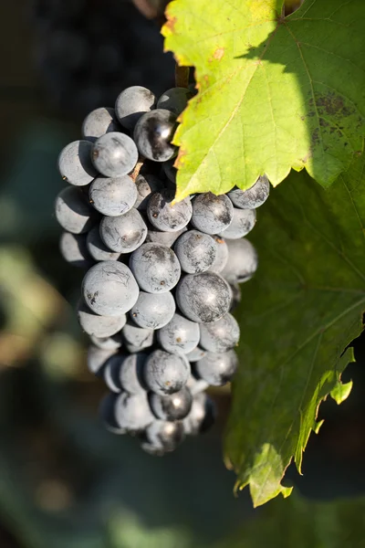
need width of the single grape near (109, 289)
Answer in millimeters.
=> 16 mm, roughly.
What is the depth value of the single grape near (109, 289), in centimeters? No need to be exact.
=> Close to 26 cm.
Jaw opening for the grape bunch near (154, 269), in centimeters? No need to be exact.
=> About 5 cm.
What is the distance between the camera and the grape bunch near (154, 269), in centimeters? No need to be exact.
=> Estimated at 26 cm.
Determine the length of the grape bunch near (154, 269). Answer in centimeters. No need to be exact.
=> 10 cm, roughly.
